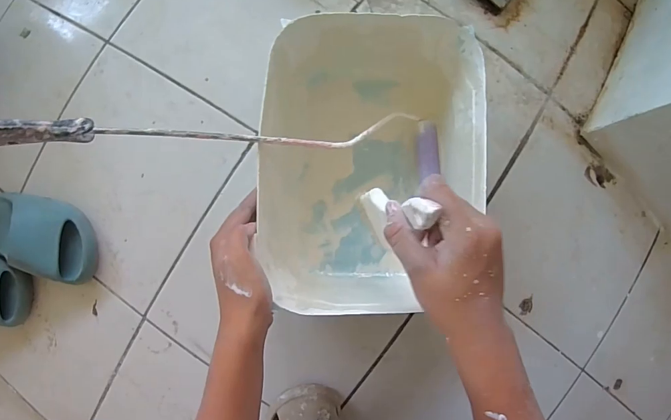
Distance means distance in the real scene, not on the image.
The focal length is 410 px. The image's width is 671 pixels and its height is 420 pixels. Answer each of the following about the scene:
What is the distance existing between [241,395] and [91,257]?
326 mm

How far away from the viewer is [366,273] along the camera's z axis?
521mm

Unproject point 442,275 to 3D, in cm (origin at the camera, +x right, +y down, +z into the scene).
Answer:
(7.7, 4.6, 28.5)

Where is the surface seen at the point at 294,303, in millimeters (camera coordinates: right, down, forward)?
(-40, 92, 402)

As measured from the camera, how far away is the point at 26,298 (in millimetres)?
512

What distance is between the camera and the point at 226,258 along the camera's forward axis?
0.353 m

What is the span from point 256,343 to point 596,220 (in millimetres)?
522

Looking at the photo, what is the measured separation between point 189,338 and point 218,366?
213 millimetres

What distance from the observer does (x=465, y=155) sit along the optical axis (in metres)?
0.432

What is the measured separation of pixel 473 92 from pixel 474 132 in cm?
4.5

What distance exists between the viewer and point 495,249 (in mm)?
281

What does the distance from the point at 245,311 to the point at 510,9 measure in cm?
57.0

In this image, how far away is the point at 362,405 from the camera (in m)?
0.535

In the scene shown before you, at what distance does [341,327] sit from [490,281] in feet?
0.883

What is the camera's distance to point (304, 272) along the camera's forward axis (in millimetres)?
524

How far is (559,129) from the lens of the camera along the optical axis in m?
0.542

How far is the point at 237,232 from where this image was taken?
14.43 inches

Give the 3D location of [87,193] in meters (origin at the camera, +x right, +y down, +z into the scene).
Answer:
(-0.369, -0.033, 0.535)
